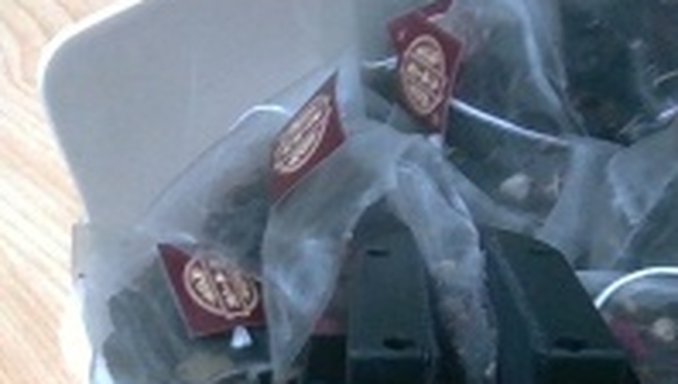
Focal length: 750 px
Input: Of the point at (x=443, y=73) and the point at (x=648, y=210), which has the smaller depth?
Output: The point at (x=648, y=210)
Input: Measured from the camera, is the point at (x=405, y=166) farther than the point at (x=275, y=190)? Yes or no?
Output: No
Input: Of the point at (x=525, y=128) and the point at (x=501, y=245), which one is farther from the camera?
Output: The point at (x=525, y=128)
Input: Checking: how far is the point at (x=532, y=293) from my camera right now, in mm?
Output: 84 millimetres
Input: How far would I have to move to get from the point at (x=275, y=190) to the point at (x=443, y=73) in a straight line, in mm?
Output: 42 millimetres
